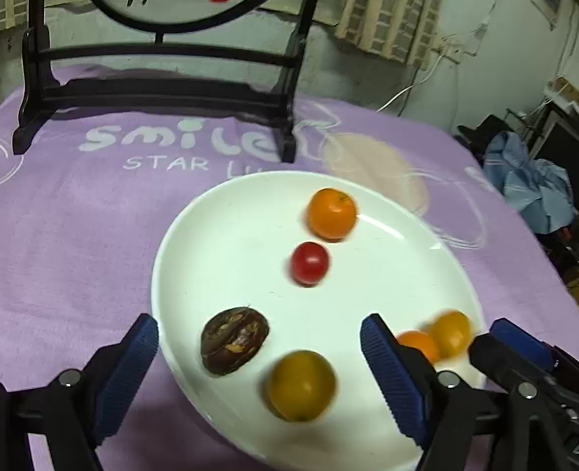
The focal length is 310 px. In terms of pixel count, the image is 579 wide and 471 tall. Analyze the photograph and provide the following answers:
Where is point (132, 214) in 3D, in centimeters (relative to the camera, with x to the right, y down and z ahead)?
(-13.0, -1.7, 23.1)

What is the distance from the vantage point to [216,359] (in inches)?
5.86

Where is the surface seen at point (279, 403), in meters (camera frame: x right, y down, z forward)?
(-0.003, 0.085, 0.139)

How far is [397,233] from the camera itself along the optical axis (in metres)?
0.29

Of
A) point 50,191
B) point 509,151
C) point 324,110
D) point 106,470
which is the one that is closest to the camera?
point 106,470

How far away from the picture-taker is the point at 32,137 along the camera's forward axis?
268 millimetres

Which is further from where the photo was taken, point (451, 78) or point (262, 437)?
point (451, 78)

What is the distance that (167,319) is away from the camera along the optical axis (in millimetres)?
154

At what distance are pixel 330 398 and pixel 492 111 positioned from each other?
155.5cm

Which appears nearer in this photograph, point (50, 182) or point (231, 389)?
point (231, 389)

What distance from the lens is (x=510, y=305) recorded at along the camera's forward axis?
0.28 m

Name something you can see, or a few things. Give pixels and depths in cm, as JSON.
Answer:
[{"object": "cherry tomato", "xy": [309, 264], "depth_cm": 21.6}, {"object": "yellow-orange fruit", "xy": [451, 333], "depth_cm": 18.8}, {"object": "yellow fruit", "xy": [301, 385], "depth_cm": 13.8}, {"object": "black-framed painted screen", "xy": [184, 53], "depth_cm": 30.3}, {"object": "white oval plate", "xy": [239, 237], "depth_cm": 23.9}, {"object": "dark brown passion fruit", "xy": [235, 340], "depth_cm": 15.2}]

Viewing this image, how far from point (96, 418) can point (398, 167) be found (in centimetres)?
42.7

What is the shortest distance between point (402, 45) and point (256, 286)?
91.2cm

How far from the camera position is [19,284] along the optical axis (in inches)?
6.02

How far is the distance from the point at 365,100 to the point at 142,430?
3.823 ft

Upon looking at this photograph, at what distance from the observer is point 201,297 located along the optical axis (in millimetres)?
193

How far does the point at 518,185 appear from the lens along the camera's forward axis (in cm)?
85.6
